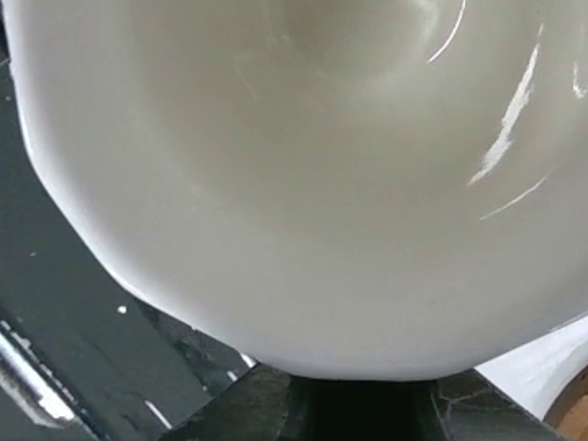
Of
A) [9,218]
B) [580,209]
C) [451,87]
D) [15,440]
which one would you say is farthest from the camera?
[15,440]

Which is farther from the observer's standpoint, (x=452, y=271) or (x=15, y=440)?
(x=15, y=440)

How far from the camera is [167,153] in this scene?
93 millimetres

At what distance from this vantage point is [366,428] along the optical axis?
0.104m

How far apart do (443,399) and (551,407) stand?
0.158 metres

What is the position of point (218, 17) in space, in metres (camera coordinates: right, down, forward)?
(-0.010, -0.028, 0.101)

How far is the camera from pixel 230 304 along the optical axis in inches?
3.51

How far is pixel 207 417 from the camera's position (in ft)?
0.292

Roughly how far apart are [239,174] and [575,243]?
0.148 feet

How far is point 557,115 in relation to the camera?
0.296ft

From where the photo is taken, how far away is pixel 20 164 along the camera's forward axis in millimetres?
217

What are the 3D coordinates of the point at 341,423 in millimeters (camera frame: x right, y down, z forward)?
(7, 30, 104)

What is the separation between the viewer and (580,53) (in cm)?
8.7

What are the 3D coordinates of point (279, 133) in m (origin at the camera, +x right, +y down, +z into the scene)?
(-0.002, -0.013, 0.105)

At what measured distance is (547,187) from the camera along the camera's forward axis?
8.9cm

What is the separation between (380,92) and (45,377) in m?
0.171

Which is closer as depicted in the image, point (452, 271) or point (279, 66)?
point (452, 271)

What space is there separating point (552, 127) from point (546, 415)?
0.166 meters

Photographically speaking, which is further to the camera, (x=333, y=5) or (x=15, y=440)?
(x=15, y=440)

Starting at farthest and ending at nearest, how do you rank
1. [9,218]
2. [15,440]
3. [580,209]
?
[15,440] → [9,218] → [580,209]

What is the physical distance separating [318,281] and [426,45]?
0.045 meters

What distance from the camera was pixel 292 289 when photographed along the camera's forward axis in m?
0.091

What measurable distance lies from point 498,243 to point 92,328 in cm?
17.2
